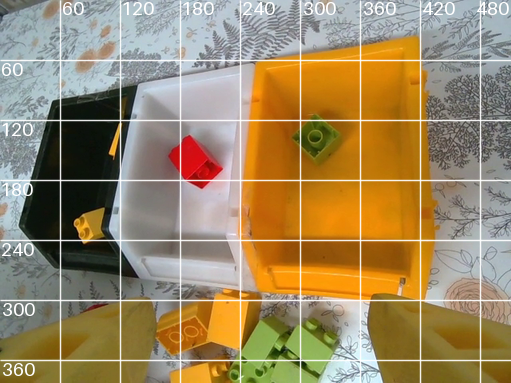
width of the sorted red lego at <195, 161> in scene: 1.3 in
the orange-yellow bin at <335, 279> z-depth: 8.7 in
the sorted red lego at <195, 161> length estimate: 1.9 in
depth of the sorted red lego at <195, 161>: 11.9 in
